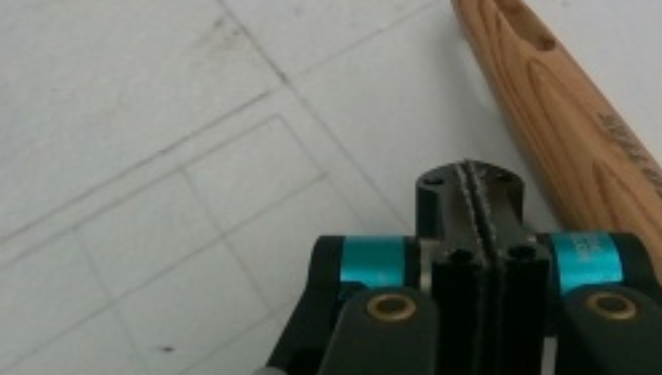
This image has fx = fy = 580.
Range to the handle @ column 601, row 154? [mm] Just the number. 95
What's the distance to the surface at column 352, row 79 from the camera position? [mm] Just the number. 136
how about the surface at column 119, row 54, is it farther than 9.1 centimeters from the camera yep
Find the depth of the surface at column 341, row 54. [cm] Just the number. 14.0
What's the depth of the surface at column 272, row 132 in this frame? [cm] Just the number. 13.1
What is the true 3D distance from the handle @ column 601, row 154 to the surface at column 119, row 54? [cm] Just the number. 11.3
